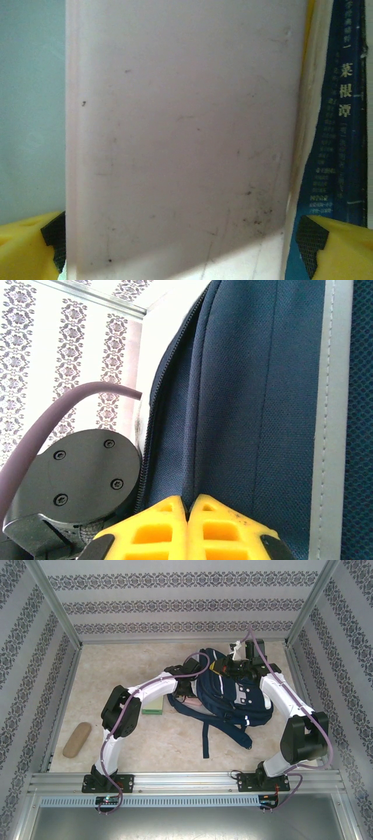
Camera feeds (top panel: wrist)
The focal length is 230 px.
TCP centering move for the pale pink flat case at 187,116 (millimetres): right: 1, up: 46
